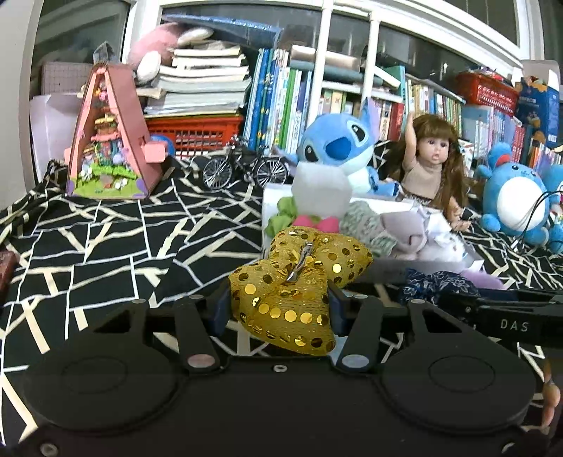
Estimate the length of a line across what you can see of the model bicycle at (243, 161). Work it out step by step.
Real span: about 15.5 cm
Opposite edges: (206, 163), (285, 160)
Apparent span = sqrt((285 - 206)^2 + (163 - 160)^2) = 79 px
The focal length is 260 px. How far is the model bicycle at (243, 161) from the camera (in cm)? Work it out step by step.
Depth = focal length * real span / apparent span = 260 * 15.5 / 79 = 51.0 cm
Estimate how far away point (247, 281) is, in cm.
13.7
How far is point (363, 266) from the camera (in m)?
0.177
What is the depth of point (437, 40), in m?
0.567
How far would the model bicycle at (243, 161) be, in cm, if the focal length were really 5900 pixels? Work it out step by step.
Depth = focal length * real span / apparent span = 5900 * 15.5 / 79 = 1157.6 cm
